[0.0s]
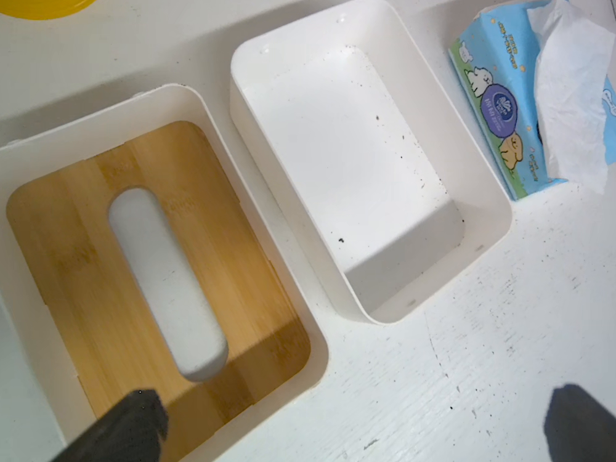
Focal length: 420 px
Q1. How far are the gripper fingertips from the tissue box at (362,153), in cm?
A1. Roughly 23.0 centimetres.

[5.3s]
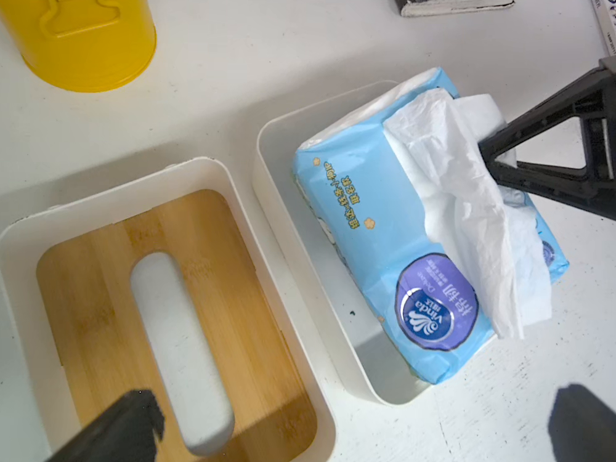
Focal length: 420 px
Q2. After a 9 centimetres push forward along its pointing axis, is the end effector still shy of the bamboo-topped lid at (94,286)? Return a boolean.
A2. True

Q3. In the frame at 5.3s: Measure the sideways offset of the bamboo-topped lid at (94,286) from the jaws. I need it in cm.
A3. Looks like 16.0 centimetres to the left.

